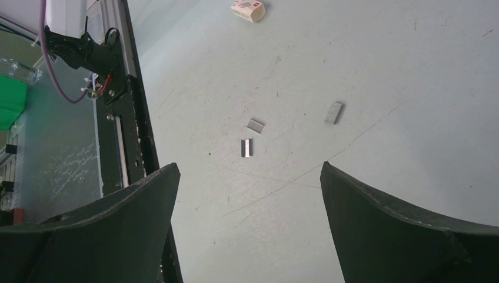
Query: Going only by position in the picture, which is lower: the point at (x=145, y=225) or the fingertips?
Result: the point at (x=145, y=225)
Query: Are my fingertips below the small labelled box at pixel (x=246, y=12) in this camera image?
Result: yes
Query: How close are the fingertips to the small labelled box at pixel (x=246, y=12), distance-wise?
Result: 33.7cm
